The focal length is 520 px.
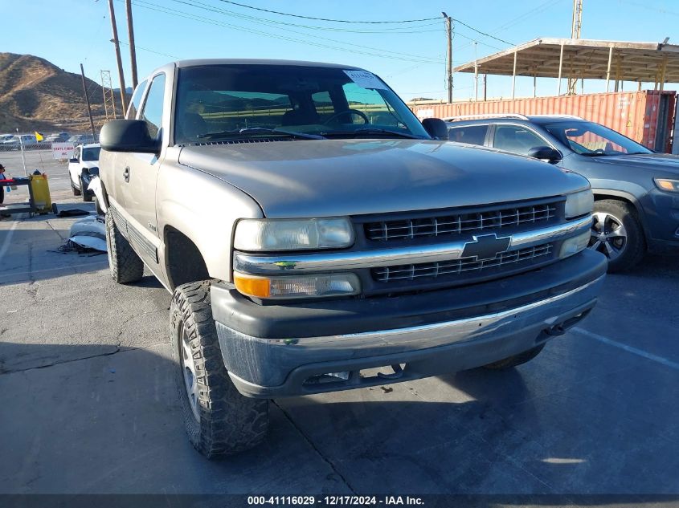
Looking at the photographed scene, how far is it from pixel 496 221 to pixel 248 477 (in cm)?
163

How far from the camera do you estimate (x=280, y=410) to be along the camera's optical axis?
2963mm

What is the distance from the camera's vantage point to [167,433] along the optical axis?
2.75m

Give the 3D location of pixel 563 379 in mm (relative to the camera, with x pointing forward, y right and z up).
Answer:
(3289, 1427, -803)

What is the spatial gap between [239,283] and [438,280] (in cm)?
80

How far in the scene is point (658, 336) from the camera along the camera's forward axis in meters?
3.94

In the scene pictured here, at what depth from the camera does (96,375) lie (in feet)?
11.2

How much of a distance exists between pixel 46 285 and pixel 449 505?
5104 millimetres

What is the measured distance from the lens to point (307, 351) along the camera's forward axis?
1.88 meters

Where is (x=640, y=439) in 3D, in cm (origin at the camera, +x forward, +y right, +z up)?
(265, 154, -95)

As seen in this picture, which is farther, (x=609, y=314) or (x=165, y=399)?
(x=609, y=314)

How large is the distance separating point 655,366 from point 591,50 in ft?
66.5

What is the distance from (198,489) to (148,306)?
2.79 meters

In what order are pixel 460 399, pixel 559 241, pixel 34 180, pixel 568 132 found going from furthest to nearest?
pixel 34 180 > pixel 568 132 > pixel 460 399 > pixel 559 241

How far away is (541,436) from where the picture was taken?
2.69 m

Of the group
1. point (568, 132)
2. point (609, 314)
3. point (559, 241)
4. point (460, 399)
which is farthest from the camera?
point (568, 132)

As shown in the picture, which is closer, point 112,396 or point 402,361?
point 402,361

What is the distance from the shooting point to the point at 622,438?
2656mm

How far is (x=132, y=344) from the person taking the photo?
3.93m

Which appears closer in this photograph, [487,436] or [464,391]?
[487,436]

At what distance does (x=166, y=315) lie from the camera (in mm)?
4582

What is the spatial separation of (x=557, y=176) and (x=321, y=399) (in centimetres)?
181

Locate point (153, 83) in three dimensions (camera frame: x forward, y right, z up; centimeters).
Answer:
(384, -139, 127)
